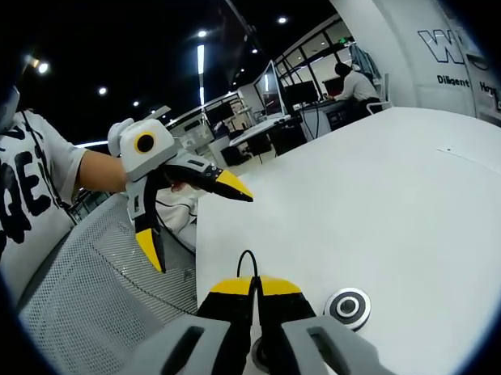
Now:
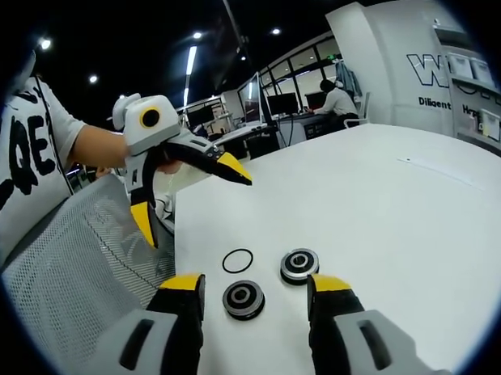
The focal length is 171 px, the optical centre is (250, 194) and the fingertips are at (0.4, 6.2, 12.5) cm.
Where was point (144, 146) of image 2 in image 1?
[143, 171]
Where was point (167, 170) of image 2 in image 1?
[173, 187]
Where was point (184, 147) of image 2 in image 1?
[182, 168]
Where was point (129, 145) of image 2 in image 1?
[127, 172]
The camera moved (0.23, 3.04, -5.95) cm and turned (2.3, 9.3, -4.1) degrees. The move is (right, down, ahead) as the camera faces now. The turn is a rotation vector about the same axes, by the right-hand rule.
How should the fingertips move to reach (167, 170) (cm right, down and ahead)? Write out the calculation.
Match in image 1: (173, 187)
Lens distortion: too large to triangulate
Depth: about 23.6 cm
Right of the camera: about -12.6 cm
Down from the camera: about -3.7 cm
From the fingertips = (right, down, depth) - fingertips = (-12.6, -3.7, 23.6) - (0.4, 6.2, 12.5) = (-13.0, -9.9, 11.1) cm
Would the fingertips close on that exact spot? no
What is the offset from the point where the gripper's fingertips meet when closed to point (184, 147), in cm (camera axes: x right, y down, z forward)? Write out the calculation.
Match in image 1: (182, 168)
Lens distortion: too large to triangulate
Depth: about 20.1 cm
Right of the camera: about -8.5 cm
Down from the camera: about -6.0 cm
From the fingertips = (right, down, depth) - fingertips = (-8.5, -6.0, 20.1) - (0.4, 6.2, 12.5) = (-8.9, -12.2, 7.6) cm
Would the fingertips close on that exact spot? no
